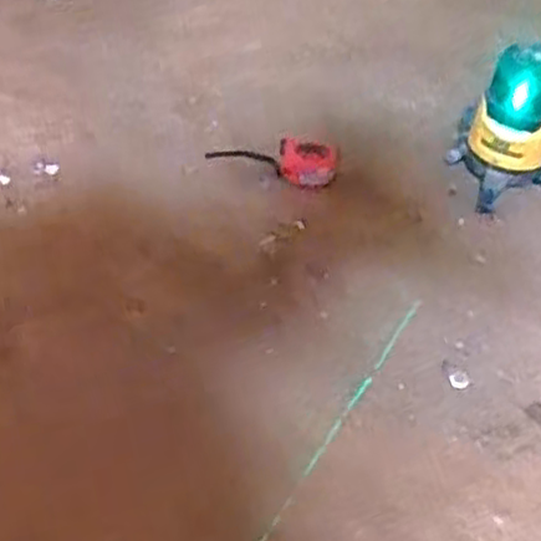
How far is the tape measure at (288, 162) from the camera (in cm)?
94.9
